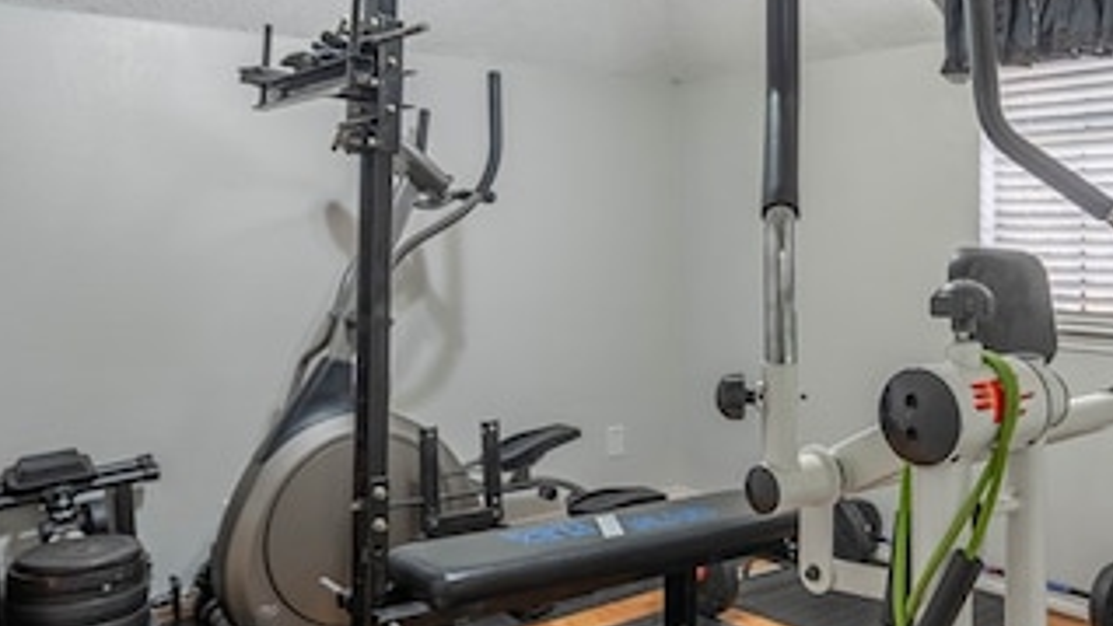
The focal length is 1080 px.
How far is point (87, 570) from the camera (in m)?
2.818
